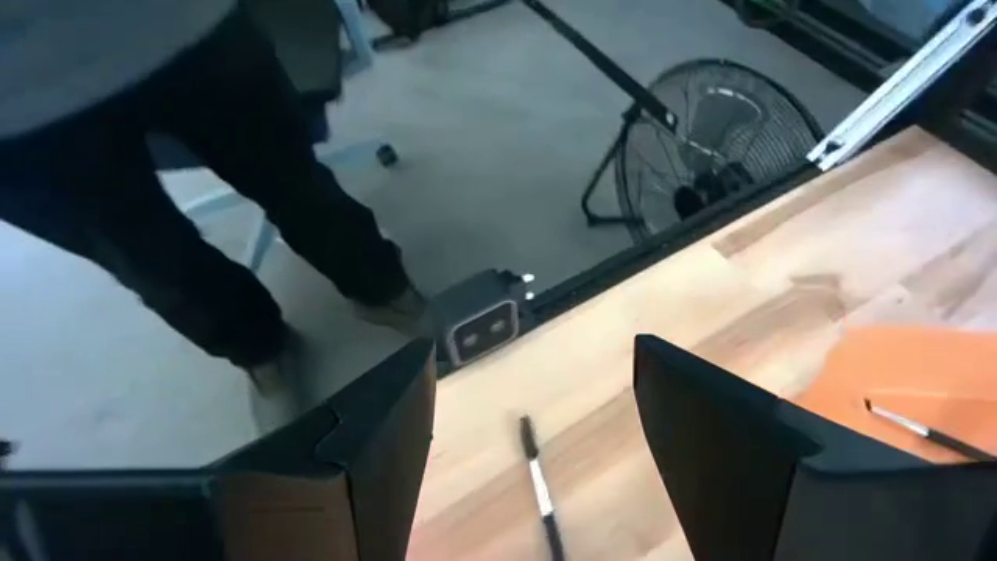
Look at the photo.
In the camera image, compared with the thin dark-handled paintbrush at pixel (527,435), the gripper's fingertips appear higher.
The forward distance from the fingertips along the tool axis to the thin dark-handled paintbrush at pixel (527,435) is 14.9 centimeters.
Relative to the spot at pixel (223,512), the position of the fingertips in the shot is higher.
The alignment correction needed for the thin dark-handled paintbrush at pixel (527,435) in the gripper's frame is 0.7 centimeters right and 13.5 centimeters down.
